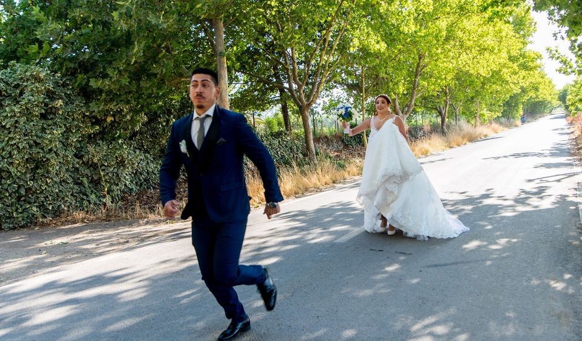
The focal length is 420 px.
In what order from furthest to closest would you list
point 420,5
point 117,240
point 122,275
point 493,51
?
point 493,51, point 420,5, point 117,240, point 122,275

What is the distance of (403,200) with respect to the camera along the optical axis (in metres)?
6.02

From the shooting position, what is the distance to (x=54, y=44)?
9789 mm

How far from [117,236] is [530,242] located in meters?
7.01

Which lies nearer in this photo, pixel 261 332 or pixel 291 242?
pixel 261 332

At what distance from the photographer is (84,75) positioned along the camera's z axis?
32.7ft

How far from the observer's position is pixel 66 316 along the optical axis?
4.04 m

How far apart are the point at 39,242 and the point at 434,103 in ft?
106

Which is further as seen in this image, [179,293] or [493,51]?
[493,51]

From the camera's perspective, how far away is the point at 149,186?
1268 cm

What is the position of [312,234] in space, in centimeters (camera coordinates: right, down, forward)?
(34, 103, 669)

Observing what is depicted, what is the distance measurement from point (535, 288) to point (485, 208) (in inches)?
155

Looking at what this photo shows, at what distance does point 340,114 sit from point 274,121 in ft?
59.6

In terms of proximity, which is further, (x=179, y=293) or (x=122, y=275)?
(x=122, y=275)

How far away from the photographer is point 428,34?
20547mm

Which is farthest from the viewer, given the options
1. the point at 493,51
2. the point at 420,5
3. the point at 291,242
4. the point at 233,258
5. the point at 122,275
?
the point at 493,51

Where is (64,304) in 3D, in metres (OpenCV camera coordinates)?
(-2.38, 1.40, 4.36)

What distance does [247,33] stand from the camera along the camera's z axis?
1291 cm

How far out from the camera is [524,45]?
41.3m

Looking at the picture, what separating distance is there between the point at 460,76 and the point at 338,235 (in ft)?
93.1

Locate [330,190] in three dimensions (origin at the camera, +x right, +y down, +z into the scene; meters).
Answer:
(1.14, 0.57, 11.84)

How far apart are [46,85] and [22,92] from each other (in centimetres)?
50

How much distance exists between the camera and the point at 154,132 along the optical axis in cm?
1302
